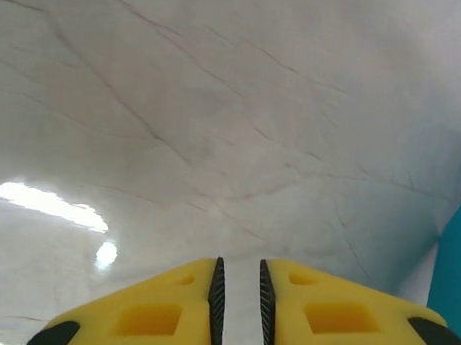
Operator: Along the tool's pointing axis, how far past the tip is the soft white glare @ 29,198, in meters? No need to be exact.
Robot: 0.02 m
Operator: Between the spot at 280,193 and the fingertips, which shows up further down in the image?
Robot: The fingertips
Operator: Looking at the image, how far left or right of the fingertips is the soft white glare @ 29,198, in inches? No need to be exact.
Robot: Left 2 in
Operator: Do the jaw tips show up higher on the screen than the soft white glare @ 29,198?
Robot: No
